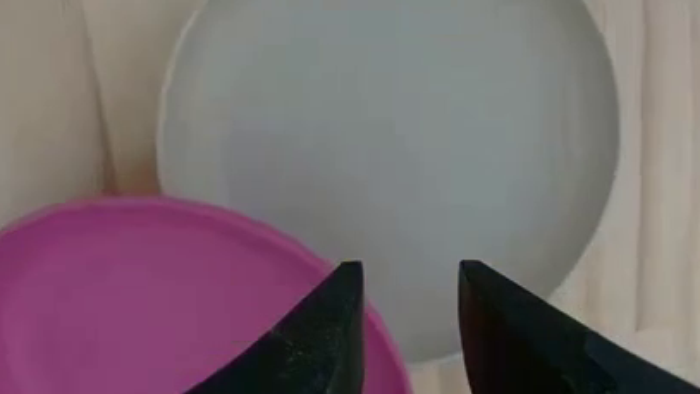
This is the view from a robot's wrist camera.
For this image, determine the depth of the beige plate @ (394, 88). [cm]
25.6 cm.
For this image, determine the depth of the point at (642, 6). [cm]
26.4 cm.
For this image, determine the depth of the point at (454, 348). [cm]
28.9 cm.
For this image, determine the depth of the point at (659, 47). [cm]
27.0 cm.
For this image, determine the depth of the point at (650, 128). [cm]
27.9 cm.
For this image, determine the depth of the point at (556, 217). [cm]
28.2 cm.
